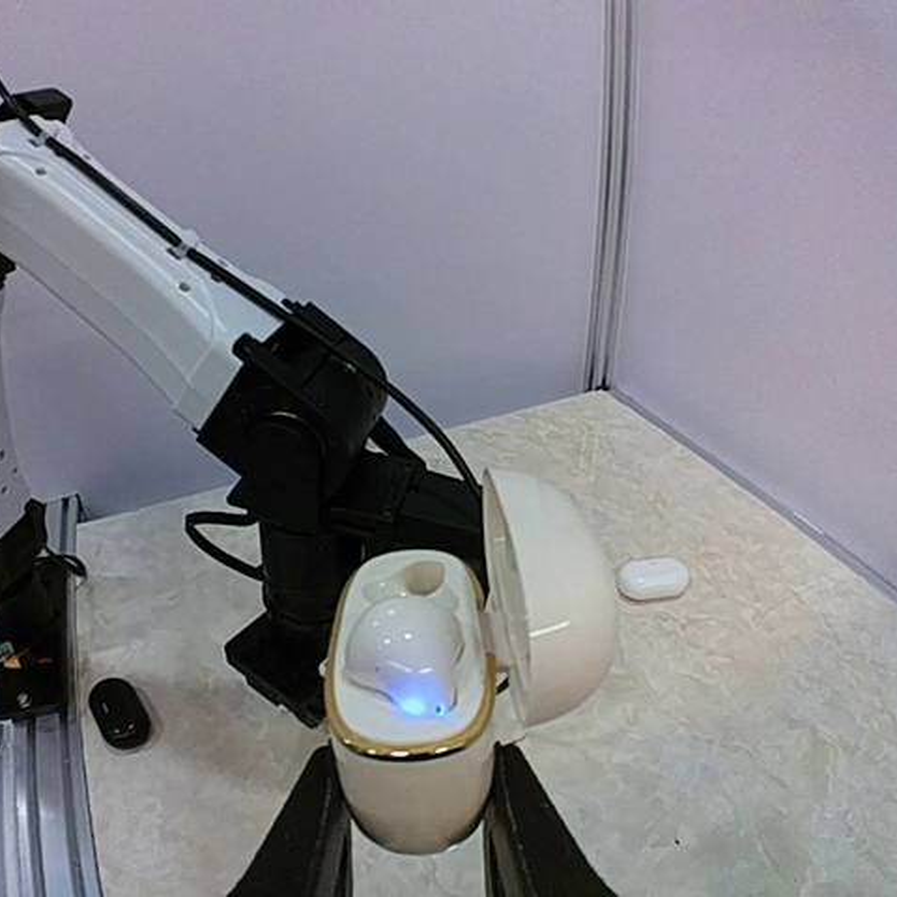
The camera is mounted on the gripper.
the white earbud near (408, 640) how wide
1.4 centimeters
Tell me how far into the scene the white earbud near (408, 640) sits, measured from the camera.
7.5 centimeters
